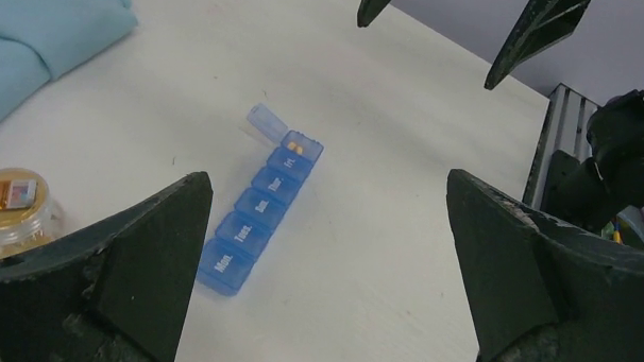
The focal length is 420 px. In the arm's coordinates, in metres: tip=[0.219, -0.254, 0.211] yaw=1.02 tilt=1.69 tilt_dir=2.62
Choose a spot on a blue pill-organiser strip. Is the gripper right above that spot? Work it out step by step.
Blue pill-organiser strip: at (232, 253)
Spot straight below the gripper: (247, 361)
Gap right in the image ≈ -0.024 m
Gap up in the image ≈ 0.065 m
Image right, in the arm's axes = (cos(yaw), sin(yaw)) = (cos(1.02), sin(1.02)) = (0.523, 0.852)
Image up, in the arm's axes = (-sin(yaw), cos(yaw)) = (-0.852, 0.523)
Move = gap right × image right + gap up × image up = -0.024 × (0.523, 0.852) + 0.065 × (-0.852, 0.523) = (-0.068, 0.014) m
New position = tip + move = (0.219, -0.254) + (-0.068, 0.014) = (0.151, -0.240) m
Length of the move = √((-0.068)² + 0.014²) = 0.069 m
Lined up (within 0.02 m)? 0.069 ≥ 0.02, so no
